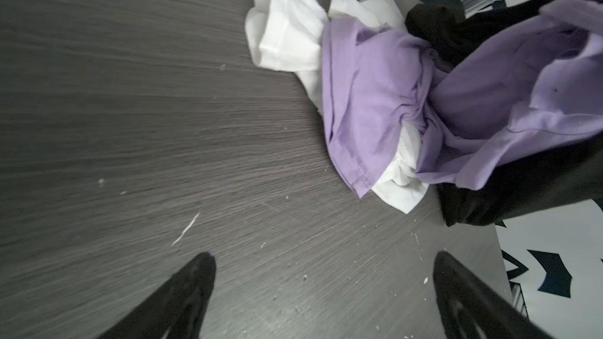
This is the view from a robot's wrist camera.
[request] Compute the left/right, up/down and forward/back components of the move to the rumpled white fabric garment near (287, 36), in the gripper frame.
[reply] Left: 2.8 cm, up: 7.3 cm, forward: 17.2 cm
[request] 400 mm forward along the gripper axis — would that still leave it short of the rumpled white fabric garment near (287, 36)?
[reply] Nope
